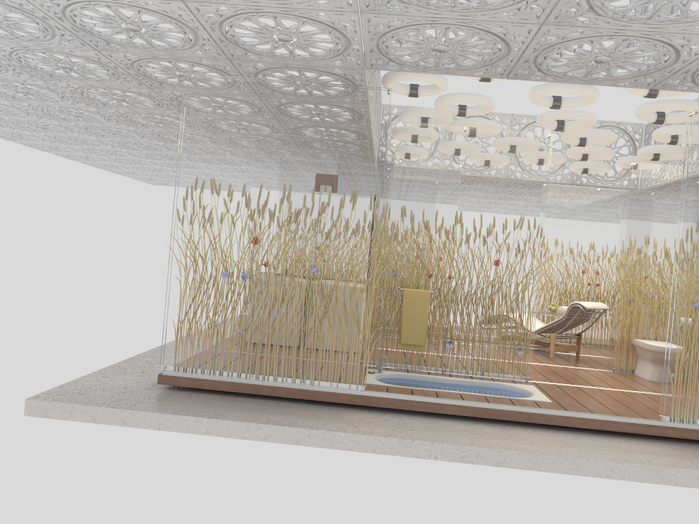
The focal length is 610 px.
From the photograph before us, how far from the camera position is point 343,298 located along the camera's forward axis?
5.19 metres

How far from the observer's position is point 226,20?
174 inches

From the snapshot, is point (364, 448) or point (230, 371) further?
point (230, 371)

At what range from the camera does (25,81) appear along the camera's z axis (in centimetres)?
689

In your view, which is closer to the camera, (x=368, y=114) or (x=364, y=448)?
(x=364, y=448)

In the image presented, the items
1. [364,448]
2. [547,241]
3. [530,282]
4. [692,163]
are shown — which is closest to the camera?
[364,448]

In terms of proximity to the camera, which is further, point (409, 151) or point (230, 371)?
point (409, 151)

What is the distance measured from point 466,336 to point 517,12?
347 cm

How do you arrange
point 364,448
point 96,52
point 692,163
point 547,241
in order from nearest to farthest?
point 364,448, point 692,163, point 96,52, point 547,241

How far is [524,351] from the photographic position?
250 inches

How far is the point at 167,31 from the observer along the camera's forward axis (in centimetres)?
476

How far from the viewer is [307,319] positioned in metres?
5.21

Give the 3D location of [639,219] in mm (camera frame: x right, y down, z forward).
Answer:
(3585, -527, 7473)

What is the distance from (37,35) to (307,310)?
3.29 m

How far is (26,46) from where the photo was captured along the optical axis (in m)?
5.50

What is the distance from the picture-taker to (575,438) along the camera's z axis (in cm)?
493

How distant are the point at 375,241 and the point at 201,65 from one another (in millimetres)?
2353

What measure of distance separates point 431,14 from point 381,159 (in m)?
1.42

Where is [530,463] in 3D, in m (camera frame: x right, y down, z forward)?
(1.33, 1.48, 4.44)

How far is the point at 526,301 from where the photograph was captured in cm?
633

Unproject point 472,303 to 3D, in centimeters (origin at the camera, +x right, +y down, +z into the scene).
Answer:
(129, 44, 637)

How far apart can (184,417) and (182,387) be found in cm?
92

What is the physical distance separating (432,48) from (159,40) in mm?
2304
